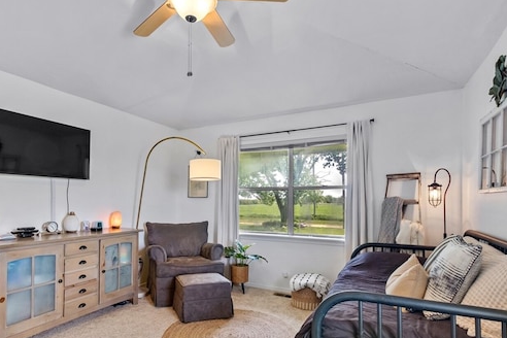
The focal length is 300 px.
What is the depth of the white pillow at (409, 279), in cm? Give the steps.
Endpoints: (413, 254), (413, 298)
Physical span: about 25.0 cm
Span in pixels = 298 - 254 = 44 px
Depth = focal length * physical span / span in pixels = 300 * 25.0 / 44 = 170.5 cm
